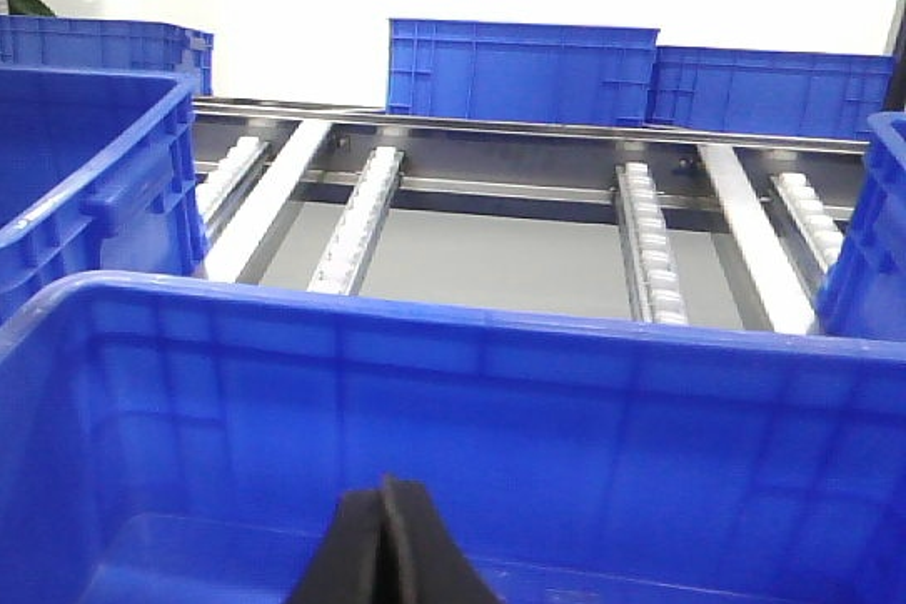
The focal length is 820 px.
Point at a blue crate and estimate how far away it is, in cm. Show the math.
Location: (456, 69)
Edge pixels: (389, 67), (649, 78)
Span in the image = √((649 − 389)² + (78 − 67)²) = 260 px
Real span ≈ 42.1 cm
Distance from the camera = focal length × real span / span in the image = 820 × 42.1 / 260 = 132.8 cm
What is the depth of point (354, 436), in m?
0.428
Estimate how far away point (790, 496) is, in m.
0.401
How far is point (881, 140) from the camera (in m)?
0.586
